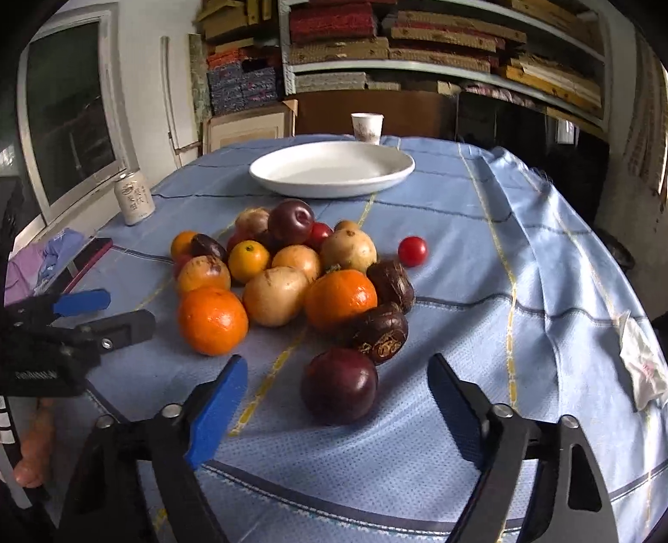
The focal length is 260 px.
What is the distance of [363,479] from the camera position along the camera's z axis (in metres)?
0.095

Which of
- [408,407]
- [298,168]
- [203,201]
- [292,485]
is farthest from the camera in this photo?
[298,168]

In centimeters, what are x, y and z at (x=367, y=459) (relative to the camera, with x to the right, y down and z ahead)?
(1.6, 9.1, 10.4)

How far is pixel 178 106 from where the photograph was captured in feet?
3.886

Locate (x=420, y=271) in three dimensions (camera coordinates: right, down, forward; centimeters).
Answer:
(7.6, -0.1, 22.3)

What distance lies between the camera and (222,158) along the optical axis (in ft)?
1.990

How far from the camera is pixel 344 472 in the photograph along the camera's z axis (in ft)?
0.321

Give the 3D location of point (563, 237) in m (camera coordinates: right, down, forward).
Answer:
(0.307, -0.052, 0.253)

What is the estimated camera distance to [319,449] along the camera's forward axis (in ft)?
0.349

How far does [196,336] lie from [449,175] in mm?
463

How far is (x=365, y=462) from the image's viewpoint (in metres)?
0.103

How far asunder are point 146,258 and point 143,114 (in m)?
1.413

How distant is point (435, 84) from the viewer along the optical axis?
3.493ft

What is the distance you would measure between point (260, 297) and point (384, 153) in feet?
1.271

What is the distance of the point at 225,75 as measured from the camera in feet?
4.177

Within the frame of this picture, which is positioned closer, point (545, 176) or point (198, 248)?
point (198, 248)

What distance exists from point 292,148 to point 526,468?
1.801ft

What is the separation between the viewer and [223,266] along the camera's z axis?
0.636 feet

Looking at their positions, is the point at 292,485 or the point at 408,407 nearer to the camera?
the point at 292,485

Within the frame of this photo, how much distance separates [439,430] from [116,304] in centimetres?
30.6

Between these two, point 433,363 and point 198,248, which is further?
point 198,248

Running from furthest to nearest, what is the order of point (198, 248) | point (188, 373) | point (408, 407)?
point (198, 248) > point (188, 373) > point (408, 407)

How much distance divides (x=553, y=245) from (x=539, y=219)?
0.210 feet
